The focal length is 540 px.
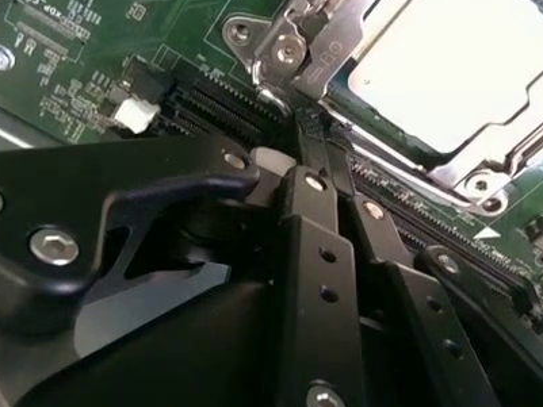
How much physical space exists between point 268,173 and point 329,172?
0.02 metres

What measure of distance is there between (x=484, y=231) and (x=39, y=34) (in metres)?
0.15

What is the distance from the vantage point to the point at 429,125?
0.14m

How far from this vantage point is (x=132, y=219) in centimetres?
9.1

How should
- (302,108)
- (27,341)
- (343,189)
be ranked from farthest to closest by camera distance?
(302,108), (343,189), (27,341)

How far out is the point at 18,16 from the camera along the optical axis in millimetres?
142

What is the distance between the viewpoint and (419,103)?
140 millimetres

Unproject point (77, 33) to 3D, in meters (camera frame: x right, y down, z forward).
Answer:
(-0.053, -0.047, 0.144)

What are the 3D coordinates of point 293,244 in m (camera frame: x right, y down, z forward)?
(0.004, 0.007, 0.092)

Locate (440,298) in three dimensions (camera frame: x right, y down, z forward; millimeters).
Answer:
(31, 17, 98)

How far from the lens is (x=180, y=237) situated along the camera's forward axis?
107mm

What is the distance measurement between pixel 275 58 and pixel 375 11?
28mm

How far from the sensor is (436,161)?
155 mm

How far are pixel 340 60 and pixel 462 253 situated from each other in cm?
7.8

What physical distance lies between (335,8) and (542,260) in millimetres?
113

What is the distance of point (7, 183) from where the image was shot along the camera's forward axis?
0.08 m

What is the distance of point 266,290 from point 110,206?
2.8cm

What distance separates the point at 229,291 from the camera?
0.278ft

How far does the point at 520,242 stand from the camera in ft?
0.58

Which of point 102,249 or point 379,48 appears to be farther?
point 379,48

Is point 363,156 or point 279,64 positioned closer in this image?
point 279,64

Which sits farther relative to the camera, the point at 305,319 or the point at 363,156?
the point at 363,156

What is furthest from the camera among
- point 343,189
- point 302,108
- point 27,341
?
point 302,108
